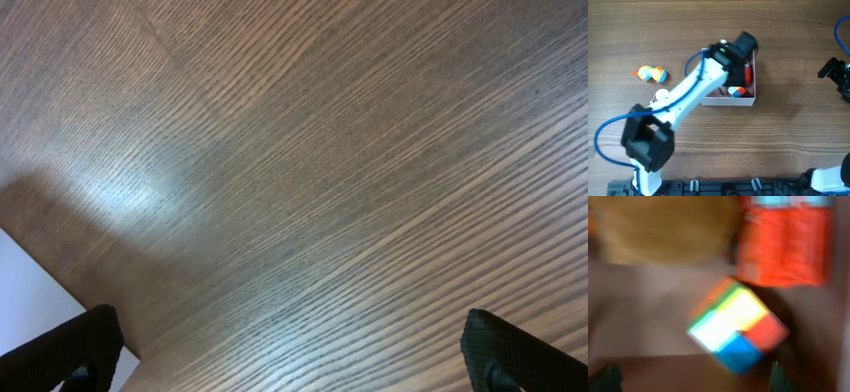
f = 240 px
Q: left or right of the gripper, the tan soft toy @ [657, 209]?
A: left
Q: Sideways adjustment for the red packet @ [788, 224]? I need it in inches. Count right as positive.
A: 2.1
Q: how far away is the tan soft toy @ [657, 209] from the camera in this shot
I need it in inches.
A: 5.1
